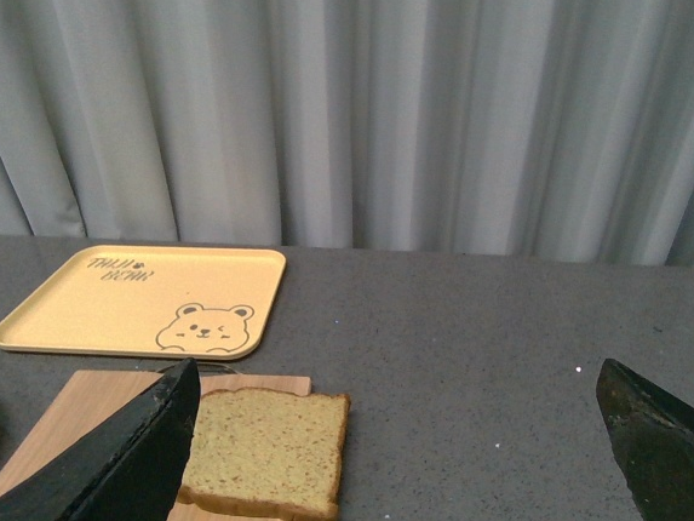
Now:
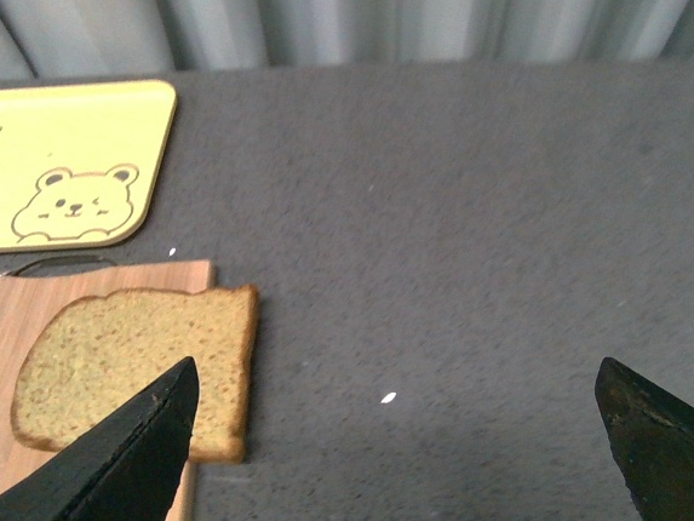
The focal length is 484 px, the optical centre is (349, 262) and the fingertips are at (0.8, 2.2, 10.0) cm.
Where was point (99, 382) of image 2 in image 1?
[228, 450]
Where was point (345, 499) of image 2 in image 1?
out of view
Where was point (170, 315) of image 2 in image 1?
[283, 409]
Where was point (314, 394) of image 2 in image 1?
[390, 488]
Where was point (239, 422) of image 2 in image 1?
[335, 492]
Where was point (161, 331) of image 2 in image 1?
[276, 419]
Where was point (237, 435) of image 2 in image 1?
[334, 502]
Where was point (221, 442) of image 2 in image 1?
[321, 505]
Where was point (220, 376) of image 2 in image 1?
[321, 457]
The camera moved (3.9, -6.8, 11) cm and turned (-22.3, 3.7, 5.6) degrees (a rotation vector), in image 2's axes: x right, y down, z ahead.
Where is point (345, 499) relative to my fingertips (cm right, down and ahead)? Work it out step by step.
Match in image 1: out of view, so can't triangulate
Depth by eye ≈ 27.9 cm
Right of the camera = (x - centre x) · depth / focal length = (345 - 349) · 27.9 / 484 = -0.2 cm
Down from the camera = (y - centre y) · depth / focal length = (499 - 262) · 27.9 / 484 = 13.7 cm
From the fingertips = (right, down, depth) - fingertips = (-0.2, 13.7, 27.9) - (0.8, 2.2, 10.0) = (-1.0, 11.5, 17.9) cm
Between the fingers? no
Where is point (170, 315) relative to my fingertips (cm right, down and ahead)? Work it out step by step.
Match in image 1: (283, 409)
Lens distortion: small
Corrected for the turn = (283, 409) rotated by (22.3, -3.7, -5.6) degrees = (259, 224)
Shift in y = 224 - 315 = -91 px
Pixels from centre = 224 - 262 = -38 px
Depth = (focal length · move down - pixels from centre · move ahead) / shift = (484 · (-6.8) - (-38) · 11) / (-91) = (-3291.2 - (-418)) / (-91) = -2873.2 / (-91) = 31.6 cm
Right of the camera = (x - centre x) · depth / focal length = (170 - 349) · 31.6 / 484 = -11.7 cm
Down from the camera = (y - centre y) · depth / focal length = (315 - 262) · 31.6 / 484 = 3.5 cm
From the fingertips = (right, down, depth) - fingertips = (-11.7, 3.5, 31.6) - (0.8, 2.2, 10.0) = (-12.5, 1.3, 21.6) cm
Between the fingers? no
